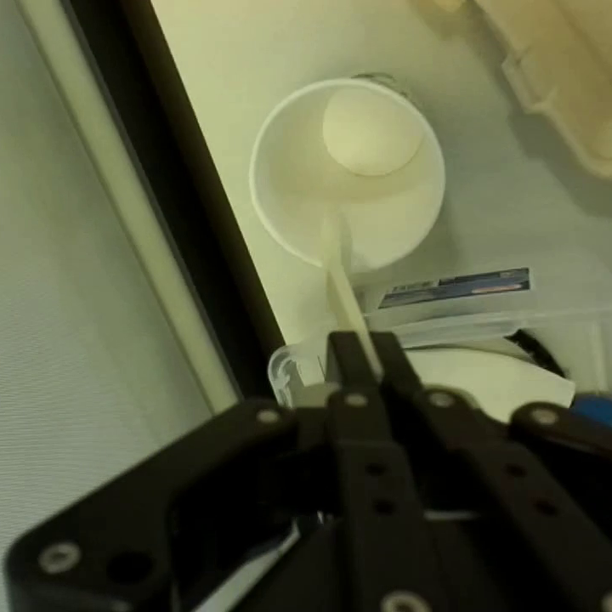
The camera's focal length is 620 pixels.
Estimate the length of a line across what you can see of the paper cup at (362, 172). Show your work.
Real size ≈ 8.9 cm
Edge pixels: (251, 189), (443, 160)
Size in the image = √((443 - 251)² + (189 - 160)²) = 194 px
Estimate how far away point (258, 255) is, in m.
0.449
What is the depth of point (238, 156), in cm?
41.8
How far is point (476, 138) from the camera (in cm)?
36.5
